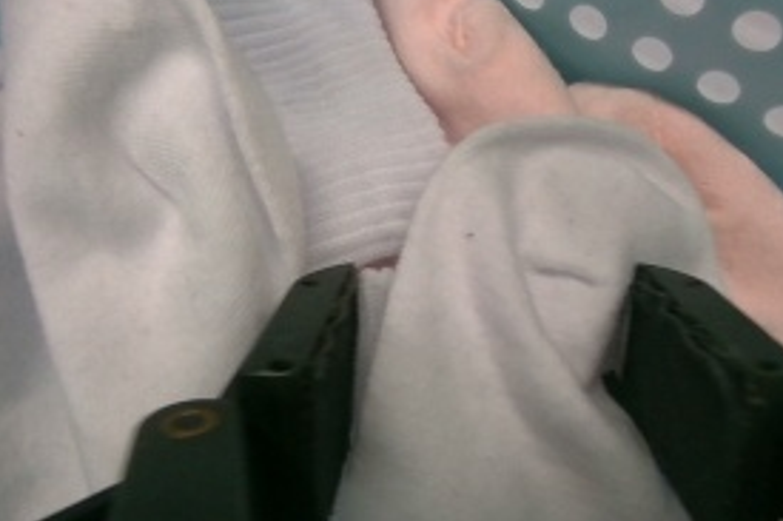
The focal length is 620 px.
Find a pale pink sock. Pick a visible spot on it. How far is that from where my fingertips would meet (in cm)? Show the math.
Where the fingertips would meet: pixel (490, 320), depth ≈ 11.2 cm
Pale pink sock: pixel (476, 64), depth ≈ 12.3 cm
Ahead = object depth − fingertip depth = 12.3 − 11.2 = 1.1 cm
Right of the fingertips ≈ -0.2 cm
Down from the fingertips ≈ -5.0 cm
Distance = √(ahead² + right² + down²) = √(1.1² + (-0.2)² + (-5.0)²) = 5.1 cm
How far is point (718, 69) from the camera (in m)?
0.120
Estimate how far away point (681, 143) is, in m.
0.126
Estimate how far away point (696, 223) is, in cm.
10.1
